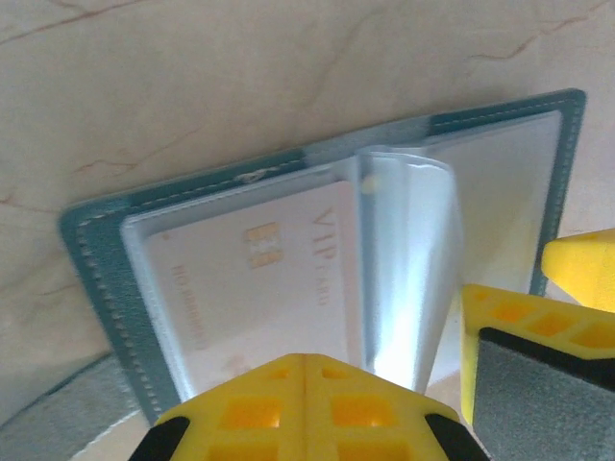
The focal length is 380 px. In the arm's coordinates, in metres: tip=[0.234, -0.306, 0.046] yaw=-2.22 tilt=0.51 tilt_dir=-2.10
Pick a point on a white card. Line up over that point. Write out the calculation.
White card: pixel (257, 282)
Spot straight below the gripper: (272, 331)
Offset right in the picture ≈ -0.003 m
Offset up in the picture ≈ 0.017 m
Picture right, in the arm's axes = (cos(yaw), sin(yaw)) = (cos(-2.22), sin(-2.22)) = (-0.605, -0.797)
Picture up, in the arm's axes = (-sin(yaw), cos(yaw)) = (0.797, -0.605)
Move = offset right × picture right + offset up × picture up = -0.003 × (-0.605, -0.797) + 0.017 × (0.797, -0.605) = (0.015, -0.008) m
New position = tip + move = (0.234, -0.306) + (0.015, -0.008) = (0.249, -0.314) m
Distance to move = √(0.015² + (-0.008)²) = 0.017 m
Lined up already (within 0.02 m)? 0.017 < 0.02, so yes
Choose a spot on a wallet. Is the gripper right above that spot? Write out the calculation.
Wallet: pixel (336, 247)
Spot straight below the gripper: (272, 331)
Offset right in the picture ≈ 0.023 m
Offset up in the picture ≈ 0.021 m
Picture right, in the arm's axes = (cos(yaw), sin(yaw)) = (cos(-2.22), sin(-2.22)) = (-0.605, -0.797)
Picture up, in the arm's axes = (-sin(yaw), cos(yaw)) = (0.797, -0.605)
Move = offset right × picture right + offset up × picture up = 0.023 × (-0.605, -0.797) + 0.021 × (0.797, -0.605) = (0.003, -0.031) m
New position = tip + move = (0.234, -0.306) + (0.003, -0.031) = (0.237, -0.337) m
Distance to move = √(0.003² + (-0.031)²) = 0.031 m
Lined up (within 0.02 m)? 0.031 ≥ 0.02, so no
